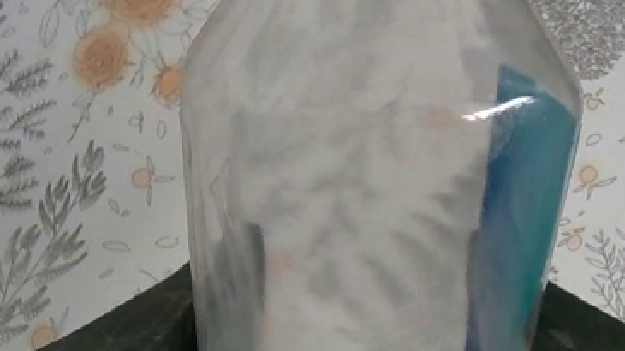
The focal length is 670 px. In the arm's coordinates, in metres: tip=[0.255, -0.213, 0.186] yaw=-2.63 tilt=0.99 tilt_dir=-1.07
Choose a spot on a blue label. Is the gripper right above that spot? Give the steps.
Blue label: pixel (521, 259)
Where the gripper would land: (365, 241)
Gap right in the picture ~ 0.020 m
Gap up in the picture ~ -0.002 m
Picture right, in the arm's axes = (cos(yaw), sin(yaw)) = (cos(-2.63), sin(-2.63)) = (-0.872, -0.490)
Picture up, in the arm's axes = (-sin(yaw), cos(yaw)) = (0.490, -0.872)
Move = gap right * picture right + gap up * picture up = 0.020 * (-0.872, -0.490) + (-0.002) * (0.490, -0.872) = (-0.018, -0.008) m
Goal = tip + move = (0.255, -0.213) + (-0.018, -0.008) = (0.237, -0.221) m
Length of the move = sqrt((-0.018)**2 + (-0.008)**2) = 0.01970 m
Lined up (within 0.02 m)? 0.01970 < 0.02, so yes
